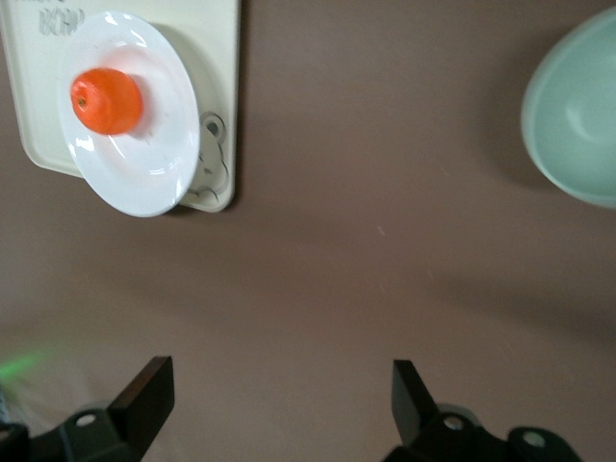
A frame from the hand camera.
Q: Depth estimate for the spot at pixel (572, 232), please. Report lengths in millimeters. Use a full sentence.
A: The camera sees the spot at pixel (572, 232) at a depth of 308 mm.
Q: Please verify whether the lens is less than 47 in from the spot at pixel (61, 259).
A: Yes
